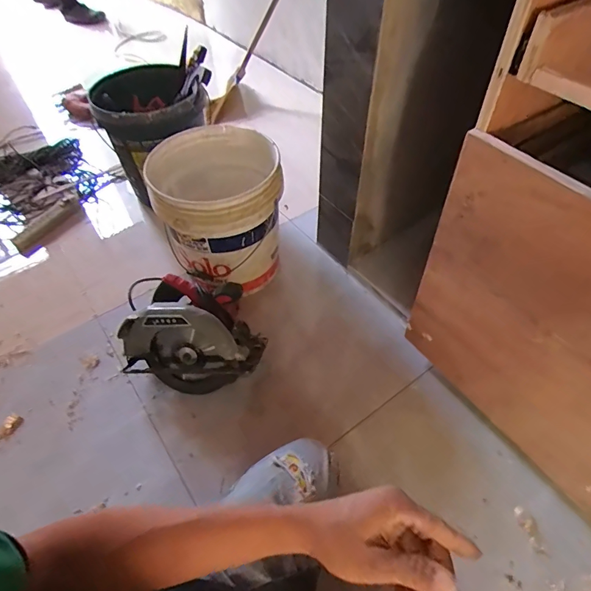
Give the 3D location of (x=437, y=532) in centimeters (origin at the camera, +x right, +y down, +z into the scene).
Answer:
(11.9, 19.9, 34.4)

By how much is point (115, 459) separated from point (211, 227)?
0.507 m

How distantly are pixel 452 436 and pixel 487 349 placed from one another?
0.216 metres

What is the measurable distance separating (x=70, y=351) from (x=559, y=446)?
1.032 metres

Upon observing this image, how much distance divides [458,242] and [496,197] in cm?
11.0

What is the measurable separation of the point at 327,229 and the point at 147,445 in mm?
675

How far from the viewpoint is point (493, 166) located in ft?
1.728

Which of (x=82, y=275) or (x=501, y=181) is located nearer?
(x=501, y=181)

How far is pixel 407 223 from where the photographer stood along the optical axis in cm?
111.3

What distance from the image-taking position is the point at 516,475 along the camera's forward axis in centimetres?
76.9

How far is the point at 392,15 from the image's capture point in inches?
24.57

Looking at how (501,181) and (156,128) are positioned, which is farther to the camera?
(156,128)

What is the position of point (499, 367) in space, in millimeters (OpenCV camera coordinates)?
(358, 127, 719)

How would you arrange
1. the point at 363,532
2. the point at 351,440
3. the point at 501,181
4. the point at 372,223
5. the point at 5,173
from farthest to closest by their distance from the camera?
the point at 5,173 > the point at 372,223 > the point at 351,440 > the point at 501,181 > the point at 363,532

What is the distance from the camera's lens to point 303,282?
116.1 cm

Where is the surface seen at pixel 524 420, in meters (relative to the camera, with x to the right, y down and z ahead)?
(0.401, 0.220, 0.718)

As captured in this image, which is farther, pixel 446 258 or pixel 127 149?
pixel 127 149

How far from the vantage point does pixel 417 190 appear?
1055 millimetres

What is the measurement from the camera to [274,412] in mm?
885

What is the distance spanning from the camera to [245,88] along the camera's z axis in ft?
5.253

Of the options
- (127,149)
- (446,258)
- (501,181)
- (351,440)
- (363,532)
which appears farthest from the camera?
(127,149)

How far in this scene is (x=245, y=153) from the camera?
1.029 metres

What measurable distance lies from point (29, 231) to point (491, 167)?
51.32 inches
